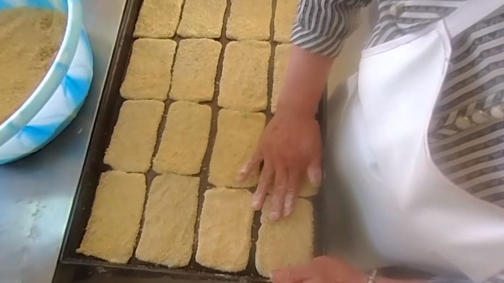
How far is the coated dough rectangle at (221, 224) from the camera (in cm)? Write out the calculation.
Edges: (230, 188), (221, 271)
Physical span: about 13.8 cm
Span in the image = sqrt((230 - 221)^2 + (271 - 188)^2) = 83 px
Focal length: about 290 px
Distance = focal length * physical span / span in the image = 290 * 13.8 / 83 = 48.2 cm
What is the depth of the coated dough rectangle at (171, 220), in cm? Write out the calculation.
Edges: (180, 175), (161, 265)
Physical span: about 15.5 cm
Span in the image = sqrt((180 - 161)^2 + (265 - 175)^2) = 92 px
Distance = focal length * physical span / span in the image = 290 * 15.5 / 92 = 48.9 cm
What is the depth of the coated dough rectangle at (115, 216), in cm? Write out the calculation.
Edges: (131, 173), (103, 259)
Physical span: about 15.6 cm
Span in the image = sqrt((131 - 103)^2 + (259 - 173)^2) = 90 px
Distance = focal length * physical span / span in the image = 290 * 15.6 / 90 = 50.3 cm
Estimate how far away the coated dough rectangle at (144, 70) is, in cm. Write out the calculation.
Edges: (151, 38), (141, 99)
Physical span: about 12.4 cm
Span in the image = sqrt((151 - 141)^2 + (99 - 38)^2) = 62 px
Distance = focal length * physical span / span in the image = 290 * 12.4 / 62 = 58.0 cm
